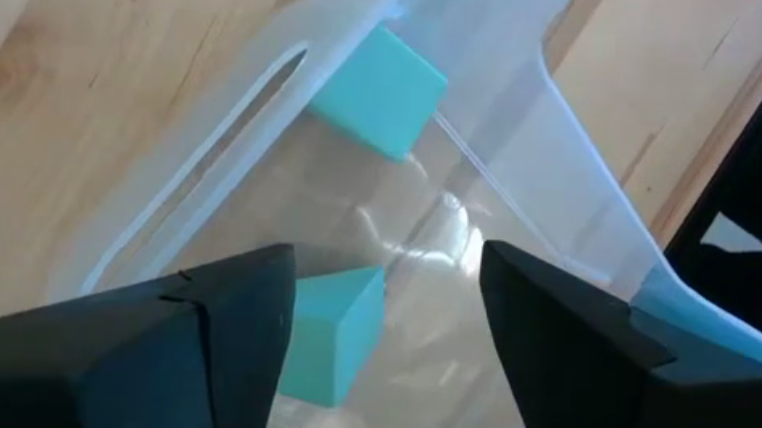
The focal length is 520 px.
the teal block at x=376, y=98 approach-axis distance ahead of gripper = 3.9 centimetres
